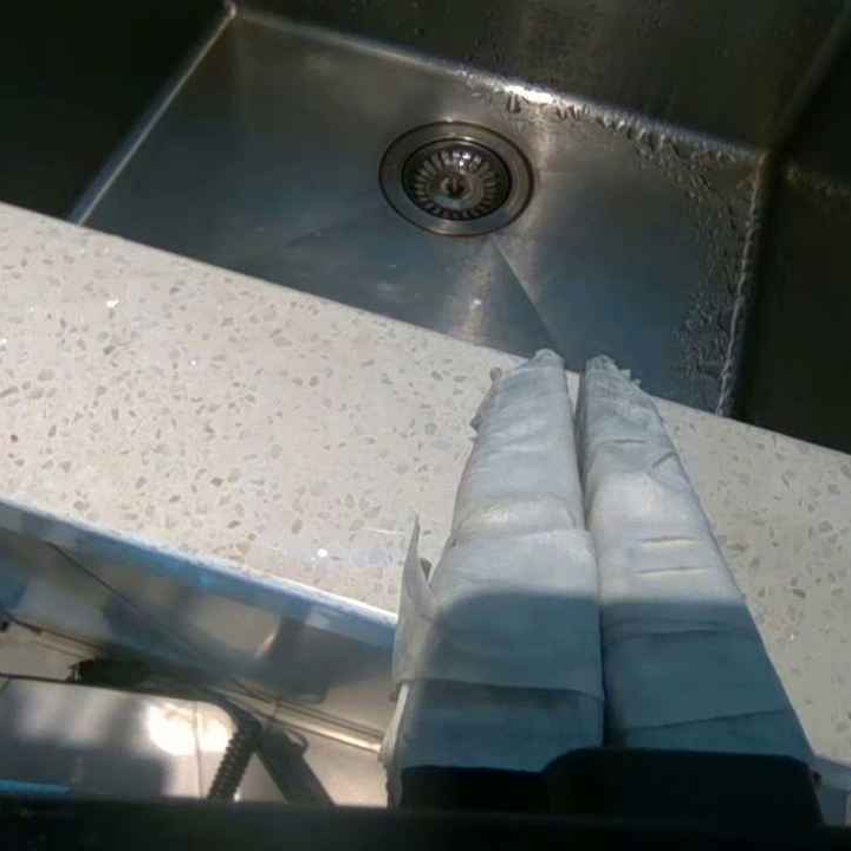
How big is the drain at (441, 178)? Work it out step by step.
Physical size ≈ 11.6 cm
Opposite edges: (379, 178), (530, 178)
Size in the image = 530 - 379 = 151 px
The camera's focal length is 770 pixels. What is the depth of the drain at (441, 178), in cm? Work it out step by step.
Distance = focal length * physical size / size in the image = 770 * 11.6 / 151 = 59.2 cm
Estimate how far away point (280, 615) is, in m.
0.23
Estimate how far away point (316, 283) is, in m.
0.54
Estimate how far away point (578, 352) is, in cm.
52.6
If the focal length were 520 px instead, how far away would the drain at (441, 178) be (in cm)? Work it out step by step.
Distance = focal length * physical size / size in the image = 520 * 11.6 / 151 = 39.9 cm
